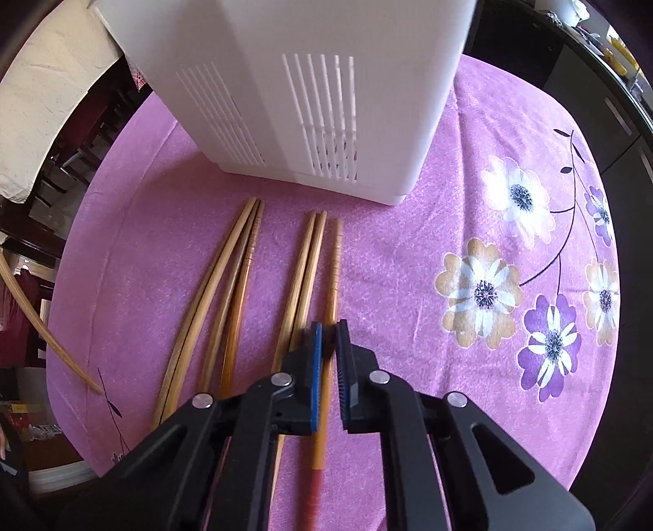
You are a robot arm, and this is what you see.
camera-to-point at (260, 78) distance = 71 mm
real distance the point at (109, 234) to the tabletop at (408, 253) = 252 mm
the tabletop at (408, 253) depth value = 137 mm
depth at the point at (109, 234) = 170 mm
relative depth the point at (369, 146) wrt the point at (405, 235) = -43 mm
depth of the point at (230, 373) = 128 mm
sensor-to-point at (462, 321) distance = 124 mm
